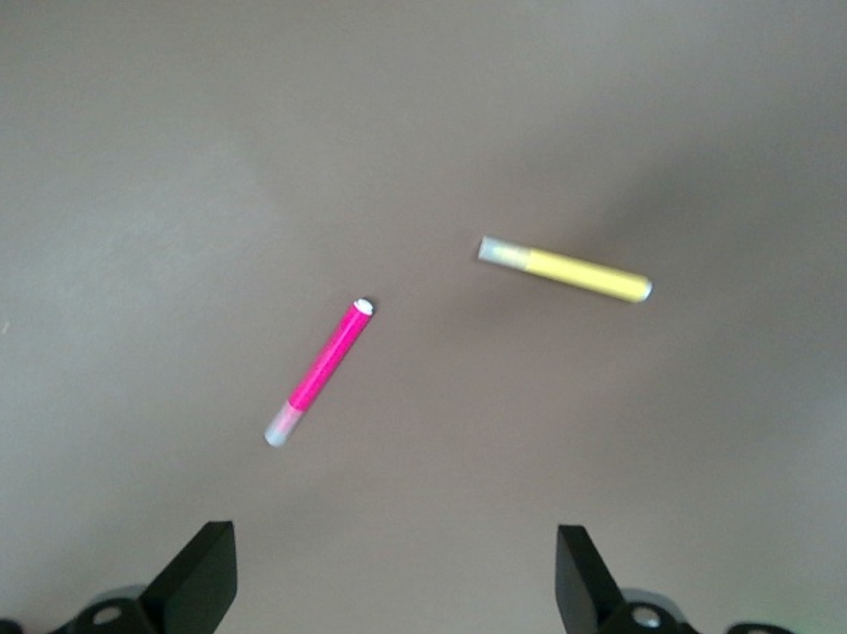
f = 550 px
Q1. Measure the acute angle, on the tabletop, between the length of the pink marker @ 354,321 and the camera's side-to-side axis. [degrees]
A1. Approximately 55°.

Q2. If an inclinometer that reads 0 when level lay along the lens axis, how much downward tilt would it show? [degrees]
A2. Approximately 75°.

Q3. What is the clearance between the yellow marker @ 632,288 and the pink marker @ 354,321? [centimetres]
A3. Approximately 8.4 centimeters.

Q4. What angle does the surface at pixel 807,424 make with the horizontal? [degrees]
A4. Approximately 0°.

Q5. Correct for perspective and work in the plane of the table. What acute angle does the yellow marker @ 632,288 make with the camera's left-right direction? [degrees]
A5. Approximately 16°.

